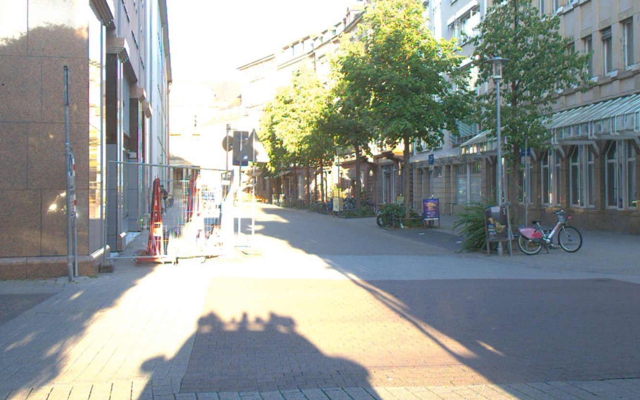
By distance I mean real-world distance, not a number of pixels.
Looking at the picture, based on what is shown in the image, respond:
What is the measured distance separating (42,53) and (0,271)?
3821 millimetres

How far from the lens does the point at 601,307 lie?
10538mm

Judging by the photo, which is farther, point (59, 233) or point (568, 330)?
point (59, 233)

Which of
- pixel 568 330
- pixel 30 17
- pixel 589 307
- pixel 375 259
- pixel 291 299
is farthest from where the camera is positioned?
pixel 375 259

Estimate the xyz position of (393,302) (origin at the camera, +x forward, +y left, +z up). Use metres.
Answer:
(11.26, -1.05, -1.40)

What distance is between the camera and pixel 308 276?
14740mm

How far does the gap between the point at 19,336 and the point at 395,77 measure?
88.7 feet

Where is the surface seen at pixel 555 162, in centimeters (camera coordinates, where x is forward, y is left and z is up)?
(3213, -956, 147)

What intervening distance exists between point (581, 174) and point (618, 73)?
4.57m

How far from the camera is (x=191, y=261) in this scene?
1699 centimetres

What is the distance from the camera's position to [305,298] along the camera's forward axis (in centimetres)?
1175

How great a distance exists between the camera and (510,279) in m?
14.5

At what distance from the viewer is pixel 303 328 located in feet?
30.0

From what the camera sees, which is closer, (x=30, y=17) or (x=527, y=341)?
(x=527, y=341)

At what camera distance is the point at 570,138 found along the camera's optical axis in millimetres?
30427

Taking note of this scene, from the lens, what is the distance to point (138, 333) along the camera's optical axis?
8935mm

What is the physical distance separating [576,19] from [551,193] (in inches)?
273

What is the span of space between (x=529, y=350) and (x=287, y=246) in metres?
15.4

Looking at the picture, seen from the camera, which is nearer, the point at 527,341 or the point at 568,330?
the point at 527,341

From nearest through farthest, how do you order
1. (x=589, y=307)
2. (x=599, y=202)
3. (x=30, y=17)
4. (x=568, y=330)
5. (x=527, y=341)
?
(x=527, y=341) → (x=568, y=330) → (x=589, y=307) → (x=30, y=17) → (x=599, y=202)

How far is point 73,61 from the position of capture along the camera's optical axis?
46.4ft

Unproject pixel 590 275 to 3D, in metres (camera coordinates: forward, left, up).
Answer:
(15.22, -5.16, -1.37)

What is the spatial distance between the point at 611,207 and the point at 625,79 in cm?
427
